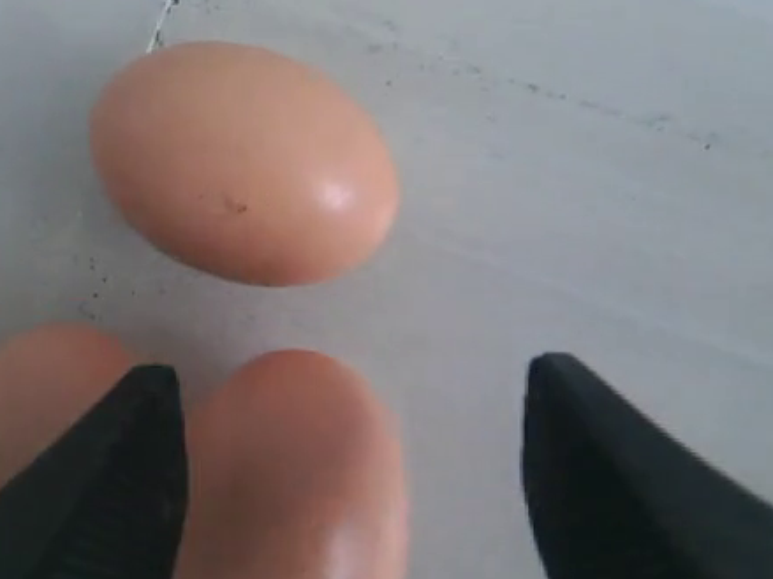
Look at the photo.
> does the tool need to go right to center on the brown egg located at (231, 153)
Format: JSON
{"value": false}
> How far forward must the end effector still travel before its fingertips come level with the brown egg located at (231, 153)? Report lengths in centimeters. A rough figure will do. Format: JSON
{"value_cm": 4}
